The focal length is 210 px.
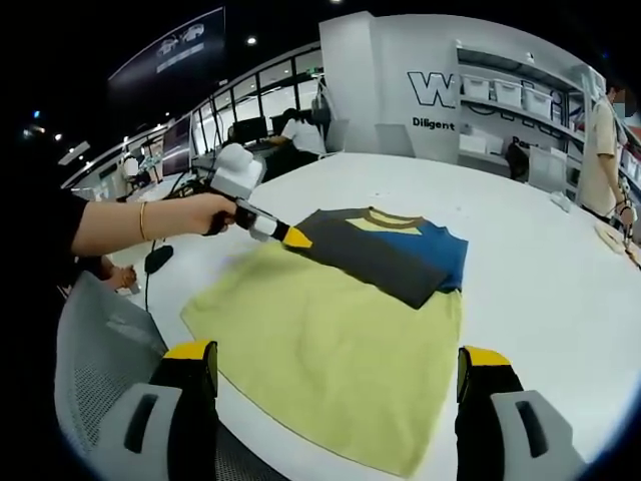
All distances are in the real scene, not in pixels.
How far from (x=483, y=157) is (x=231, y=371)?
7.232ft

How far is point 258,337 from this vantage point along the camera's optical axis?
24.0 cm

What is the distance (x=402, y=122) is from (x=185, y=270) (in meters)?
2.695

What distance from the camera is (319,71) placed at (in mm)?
2538

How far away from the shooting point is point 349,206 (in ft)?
1.705

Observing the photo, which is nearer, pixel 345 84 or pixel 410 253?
pixel 410 253

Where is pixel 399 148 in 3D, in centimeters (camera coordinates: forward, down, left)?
(186.5, -102.1, -67.4)

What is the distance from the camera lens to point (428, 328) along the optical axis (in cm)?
22.5

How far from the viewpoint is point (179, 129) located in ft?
1.730

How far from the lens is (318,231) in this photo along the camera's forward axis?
41.8cm

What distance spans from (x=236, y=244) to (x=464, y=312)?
1.460 ft

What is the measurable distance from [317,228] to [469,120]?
2.503 m

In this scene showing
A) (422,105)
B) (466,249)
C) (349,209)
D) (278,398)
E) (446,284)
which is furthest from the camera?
(422,105)

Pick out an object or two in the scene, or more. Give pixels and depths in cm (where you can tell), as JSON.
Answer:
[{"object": "grey mesh chair", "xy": [105, 361]}, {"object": "shirt", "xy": [331, 350], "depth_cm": 22.0}]

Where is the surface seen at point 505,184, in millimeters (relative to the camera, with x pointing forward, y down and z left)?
(641, -280, -738)

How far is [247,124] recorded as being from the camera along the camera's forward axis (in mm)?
2371

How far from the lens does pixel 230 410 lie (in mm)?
158

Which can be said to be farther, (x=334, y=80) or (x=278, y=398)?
(x=334, y=80)
